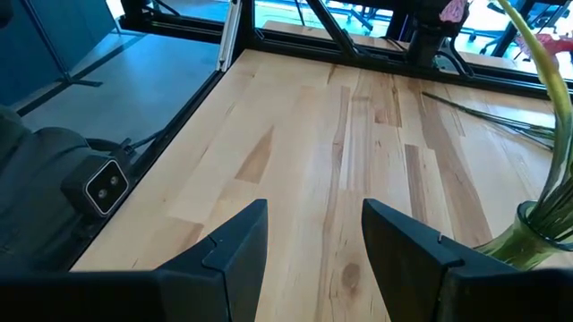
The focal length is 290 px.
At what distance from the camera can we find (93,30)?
2.273m

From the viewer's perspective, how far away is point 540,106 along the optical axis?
542 mm

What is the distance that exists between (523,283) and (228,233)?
61mm

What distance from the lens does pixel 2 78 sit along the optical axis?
1629mm

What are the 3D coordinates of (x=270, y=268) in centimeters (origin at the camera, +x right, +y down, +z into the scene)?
(-2.0, 10.1, 27.5)

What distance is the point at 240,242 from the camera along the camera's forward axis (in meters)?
0.071

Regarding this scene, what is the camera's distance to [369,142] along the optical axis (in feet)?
1.390

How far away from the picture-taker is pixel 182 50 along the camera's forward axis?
2432 mm

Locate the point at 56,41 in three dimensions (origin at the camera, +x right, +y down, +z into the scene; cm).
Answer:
(-157.6, -80.4, 194.2)

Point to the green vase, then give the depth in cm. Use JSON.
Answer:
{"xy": [546, 233], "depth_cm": 17.8}

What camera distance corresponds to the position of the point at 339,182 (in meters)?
0.363

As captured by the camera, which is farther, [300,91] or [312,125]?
[300,91]

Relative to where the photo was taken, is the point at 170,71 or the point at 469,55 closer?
the point at 469,55

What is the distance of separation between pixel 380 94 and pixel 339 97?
0.255 ft

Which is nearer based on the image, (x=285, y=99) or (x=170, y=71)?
(x=285, y=99)

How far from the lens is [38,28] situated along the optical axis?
5.850 feet

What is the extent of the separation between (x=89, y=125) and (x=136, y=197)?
1.696 metres
